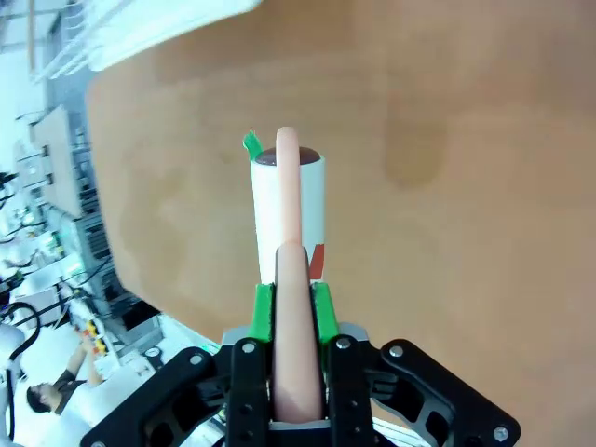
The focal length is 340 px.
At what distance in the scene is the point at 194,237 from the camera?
57.5cm

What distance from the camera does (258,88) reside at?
394 mm

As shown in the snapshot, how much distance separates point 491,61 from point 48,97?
5450 millimetres

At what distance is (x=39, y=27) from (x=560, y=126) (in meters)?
5.220

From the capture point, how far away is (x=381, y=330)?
0.397 metres

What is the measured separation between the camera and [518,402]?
30.7cm

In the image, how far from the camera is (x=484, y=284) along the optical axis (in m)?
0.302

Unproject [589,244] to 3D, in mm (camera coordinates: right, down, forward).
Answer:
(266, 14, 223)

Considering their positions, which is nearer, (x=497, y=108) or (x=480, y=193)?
(x=497, y=108)

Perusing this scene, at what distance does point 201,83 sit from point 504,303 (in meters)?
0.484

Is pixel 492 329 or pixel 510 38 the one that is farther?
pixel 492 329

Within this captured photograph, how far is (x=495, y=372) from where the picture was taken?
1.042ft

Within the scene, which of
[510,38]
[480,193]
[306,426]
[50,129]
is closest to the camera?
[306,426]

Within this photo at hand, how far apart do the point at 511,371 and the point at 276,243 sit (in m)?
0.320

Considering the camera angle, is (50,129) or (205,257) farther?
(50,129)

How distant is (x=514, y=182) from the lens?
255 millimetres

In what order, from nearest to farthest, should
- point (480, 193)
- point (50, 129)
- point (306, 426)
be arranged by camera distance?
point (306, 426) < point (480, 193) < point (50, 129)

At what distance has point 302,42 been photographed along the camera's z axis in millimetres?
336

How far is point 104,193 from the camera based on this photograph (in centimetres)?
79.2

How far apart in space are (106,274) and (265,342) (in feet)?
6.368

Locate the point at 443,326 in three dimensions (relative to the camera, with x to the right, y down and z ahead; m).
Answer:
(0.164, 0.109, 0.345)

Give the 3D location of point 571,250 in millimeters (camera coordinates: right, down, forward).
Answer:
(251, 19, 237)

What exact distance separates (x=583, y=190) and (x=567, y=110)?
7.1 centimetres
